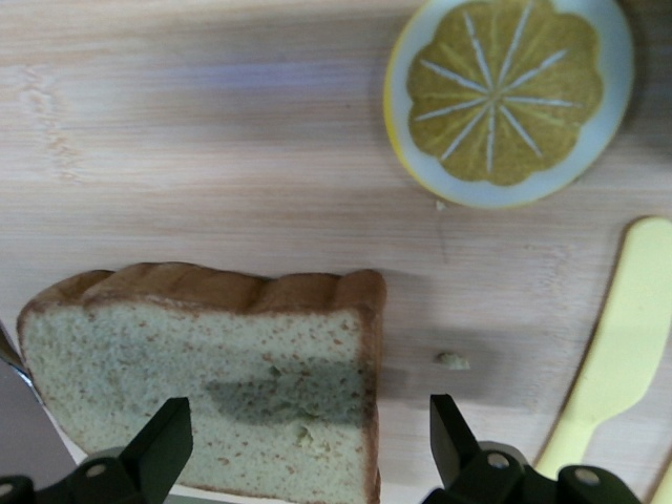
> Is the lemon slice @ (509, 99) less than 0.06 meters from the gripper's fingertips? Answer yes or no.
No.
